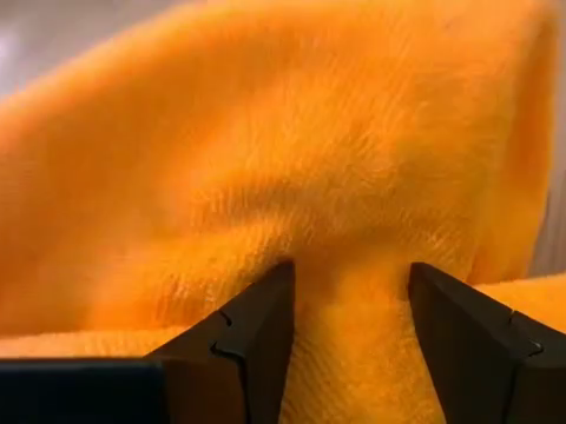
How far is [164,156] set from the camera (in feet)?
0.417

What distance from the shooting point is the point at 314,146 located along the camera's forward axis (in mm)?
118

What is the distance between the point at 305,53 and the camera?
0.412 feet

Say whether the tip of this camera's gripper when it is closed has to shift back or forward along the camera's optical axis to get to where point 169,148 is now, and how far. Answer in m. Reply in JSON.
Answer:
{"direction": "forward", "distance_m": 0.019}

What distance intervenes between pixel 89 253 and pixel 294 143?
72 millimetres

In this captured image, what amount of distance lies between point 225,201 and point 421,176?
0.200ft

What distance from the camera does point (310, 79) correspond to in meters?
0.124

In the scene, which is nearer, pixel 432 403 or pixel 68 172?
pixel 432 403

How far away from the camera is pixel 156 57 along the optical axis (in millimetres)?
127

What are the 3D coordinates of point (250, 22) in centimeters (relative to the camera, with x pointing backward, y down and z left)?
(-12.7, -6.2, 1.0)

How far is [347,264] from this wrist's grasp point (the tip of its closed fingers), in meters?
0.008

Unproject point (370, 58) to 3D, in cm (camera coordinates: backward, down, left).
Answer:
(-12.4, -5.1, -2.9)

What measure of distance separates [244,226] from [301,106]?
1.69 inches

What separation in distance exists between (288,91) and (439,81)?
0.165 feet

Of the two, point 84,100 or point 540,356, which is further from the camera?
point 84,100

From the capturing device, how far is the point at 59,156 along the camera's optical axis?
0.124 metres

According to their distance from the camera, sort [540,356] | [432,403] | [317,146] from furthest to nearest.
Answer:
[317,146]
[432,403]
[540,356]

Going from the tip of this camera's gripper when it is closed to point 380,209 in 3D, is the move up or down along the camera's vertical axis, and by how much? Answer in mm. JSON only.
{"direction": "up", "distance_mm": 21}

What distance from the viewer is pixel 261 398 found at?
0.069 metres

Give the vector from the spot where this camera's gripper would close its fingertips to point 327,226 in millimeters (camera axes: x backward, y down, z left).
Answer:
(-5, -16, 8)

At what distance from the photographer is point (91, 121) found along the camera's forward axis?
0.411 ft

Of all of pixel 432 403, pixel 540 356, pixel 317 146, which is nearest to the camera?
pixel 540 356

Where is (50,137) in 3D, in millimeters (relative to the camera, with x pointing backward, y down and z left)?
(-123, -23, 70)

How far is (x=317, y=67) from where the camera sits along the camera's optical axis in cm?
12.5

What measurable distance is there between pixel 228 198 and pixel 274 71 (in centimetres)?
4.5

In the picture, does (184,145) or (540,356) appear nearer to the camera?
(540,356)

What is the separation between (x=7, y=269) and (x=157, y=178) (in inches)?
1.99
